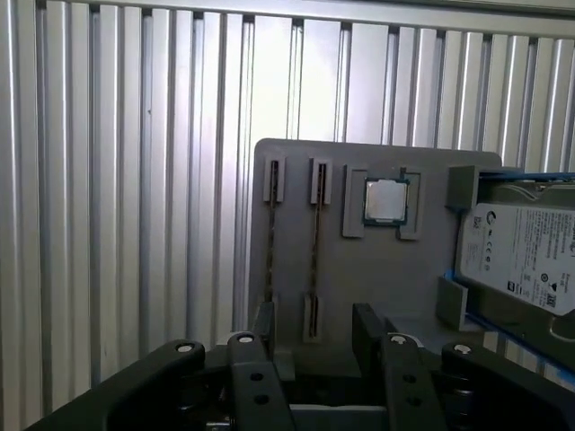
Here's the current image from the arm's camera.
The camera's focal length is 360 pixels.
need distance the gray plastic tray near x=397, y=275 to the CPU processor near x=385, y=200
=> The distance is about 2.6 in.
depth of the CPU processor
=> 10.9 in from the camera.
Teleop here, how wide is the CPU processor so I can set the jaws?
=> It's about 1.3 in across.
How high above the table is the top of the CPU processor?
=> Its top is 0.8 in up.
